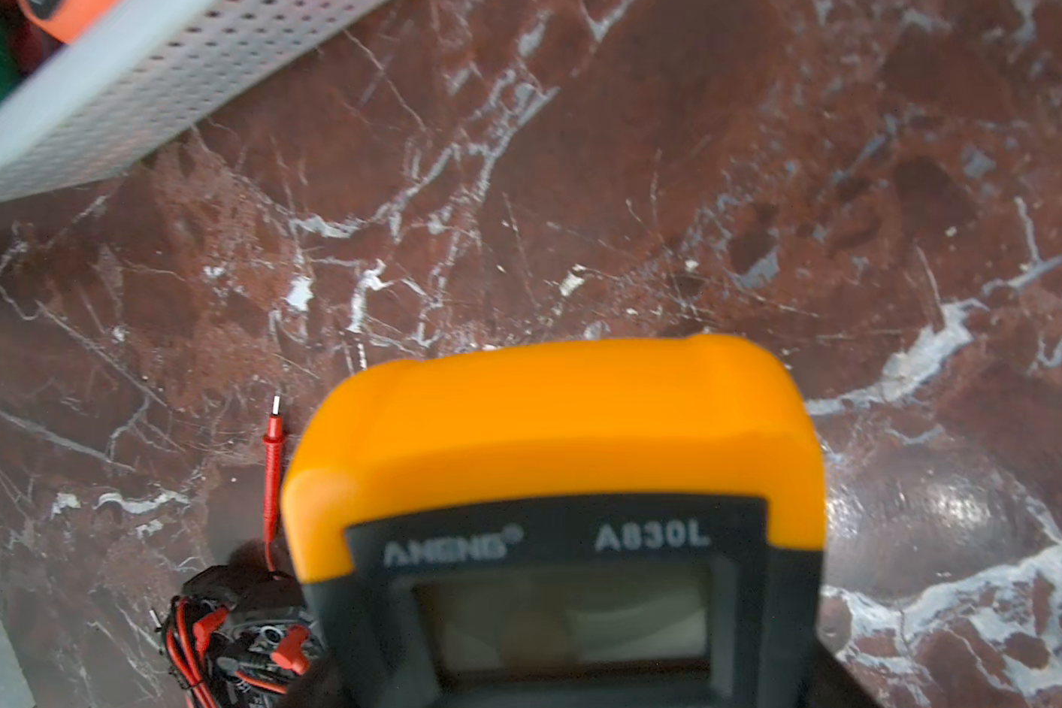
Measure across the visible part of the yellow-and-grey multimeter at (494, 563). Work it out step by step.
Physical size ≈ 6.0 cm
Endpoints: (294, 563), (820, 563)
Apparent size = 820 − 294 = 526 px
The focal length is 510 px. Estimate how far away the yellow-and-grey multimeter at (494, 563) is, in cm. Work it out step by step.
Depth = focal length × physical size / apparent size = 510 × 6.0 / 526 = 5.8 cm
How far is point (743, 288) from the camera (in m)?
0.194
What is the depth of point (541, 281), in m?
0.223
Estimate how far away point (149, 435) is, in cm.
35.5
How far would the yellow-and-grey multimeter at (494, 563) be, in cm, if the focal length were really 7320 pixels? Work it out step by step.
Depth = focal length × physical size / apparent size = 7320 × 6.0 / 526 = 83.5 cm
